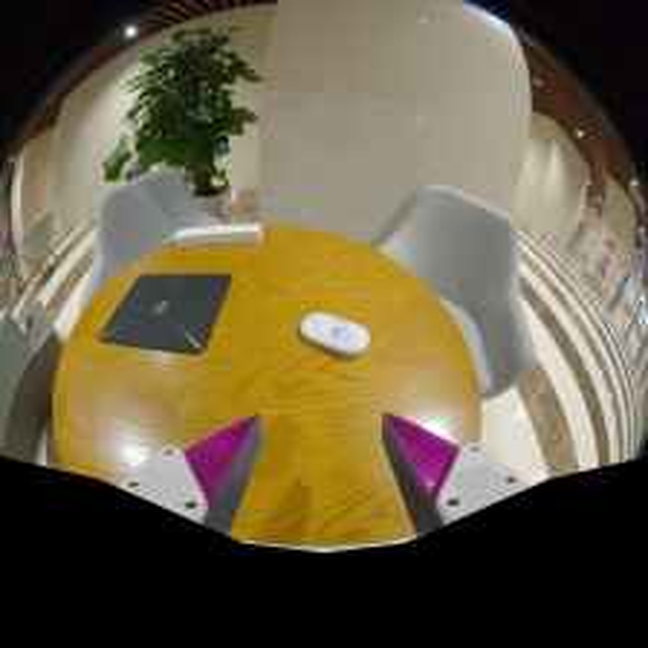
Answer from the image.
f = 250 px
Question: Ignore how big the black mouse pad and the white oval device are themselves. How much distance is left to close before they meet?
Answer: About 146 mm

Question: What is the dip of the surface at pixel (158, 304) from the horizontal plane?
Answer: About 0 degrees

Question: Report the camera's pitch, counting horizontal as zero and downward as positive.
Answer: About 46 degrees

